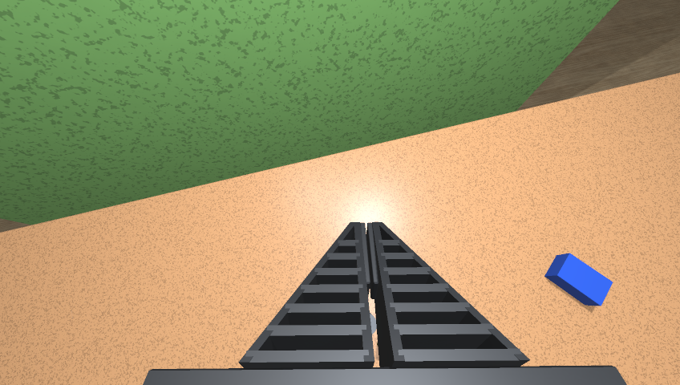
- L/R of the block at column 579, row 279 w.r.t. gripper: right
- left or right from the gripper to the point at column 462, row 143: right
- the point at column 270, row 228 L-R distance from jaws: left: 11.7 centimetres
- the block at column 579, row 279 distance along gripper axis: 10.5 centimetres
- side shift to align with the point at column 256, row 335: left: 12.5 centimetres
